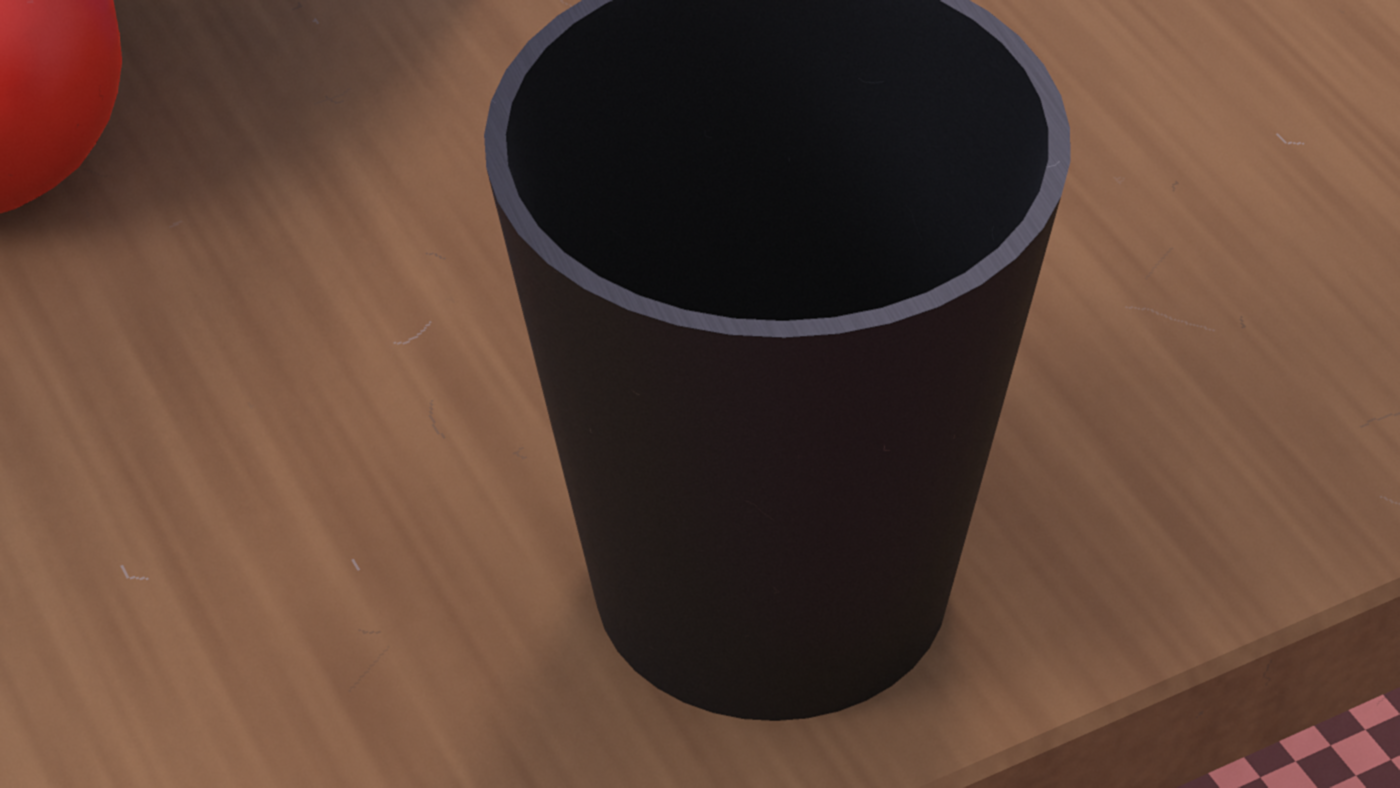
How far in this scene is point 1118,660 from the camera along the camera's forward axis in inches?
18.92

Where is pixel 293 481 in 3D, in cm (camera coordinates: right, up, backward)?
(-6.8, -1.5, -50.9)

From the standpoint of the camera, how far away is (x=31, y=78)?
52.2cm

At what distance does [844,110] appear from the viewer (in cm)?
46.4

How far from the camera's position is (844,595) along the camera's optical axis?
17.62 inches

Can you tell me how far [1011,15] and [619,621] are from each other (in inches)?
7.01

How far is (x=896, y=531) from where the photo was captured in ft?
1.442

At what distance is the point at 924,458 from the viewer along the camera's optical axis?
1.406 ft

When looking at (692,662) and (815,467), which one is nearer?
(815,467)

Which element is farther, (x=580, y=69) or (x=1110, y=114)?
(x=1110, y=114)

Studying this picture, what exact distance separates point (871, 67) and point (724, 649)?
0.090 metres

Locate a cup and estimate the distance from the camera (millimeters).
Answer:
[775, 201], 477 millimeters

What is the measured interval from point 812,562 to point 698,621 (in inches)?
0.97

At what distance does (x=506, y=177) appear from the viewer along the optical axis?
418 millimetres

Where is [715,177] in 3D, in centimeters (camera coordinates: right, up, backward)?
(0.2, 3.3, -47.3)

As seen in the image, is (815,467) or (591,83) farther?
(591,83)

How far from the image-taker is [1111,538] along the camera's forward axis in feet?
1.635

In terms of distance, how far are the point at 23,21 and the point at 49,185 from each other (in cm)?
3.4
